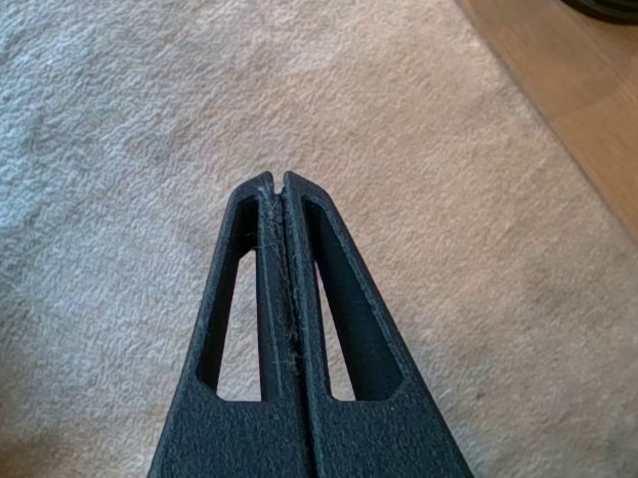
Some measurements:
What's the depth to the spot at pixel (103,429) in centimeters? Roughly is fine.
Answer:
62 cm.
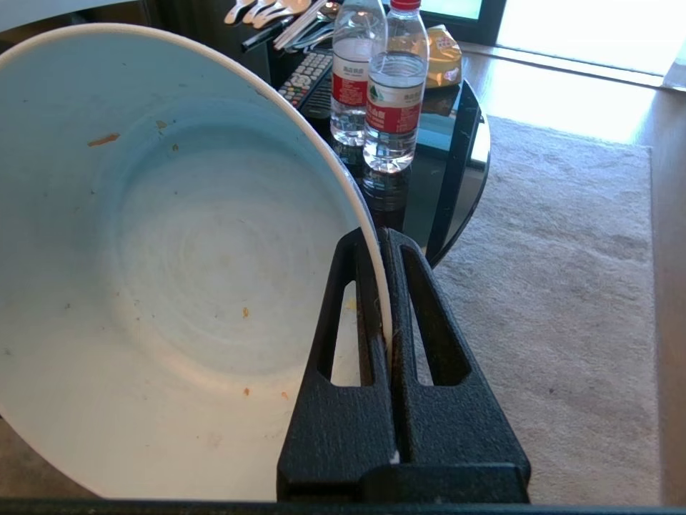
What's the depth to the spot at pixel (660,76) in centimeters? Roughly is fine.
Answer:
164 cm.
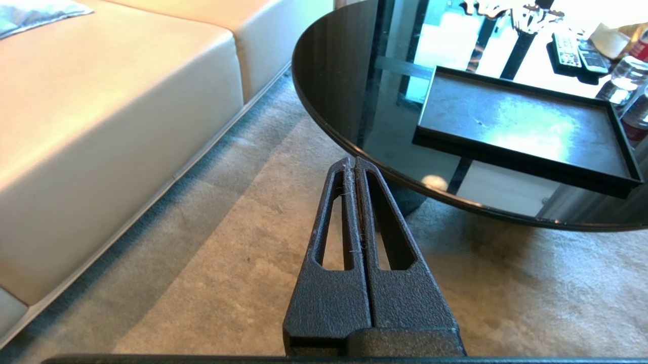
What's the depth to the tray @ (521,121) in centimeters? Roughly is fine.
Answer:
62 cm.
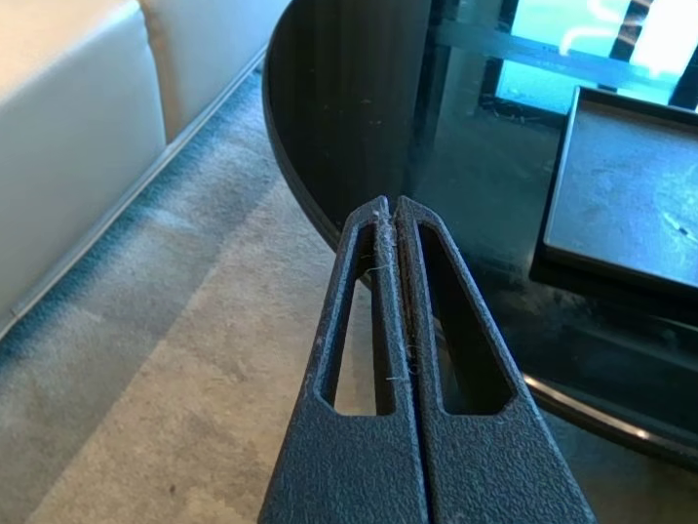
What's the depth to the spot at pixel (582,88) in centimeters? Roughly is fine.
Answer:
65 cm.
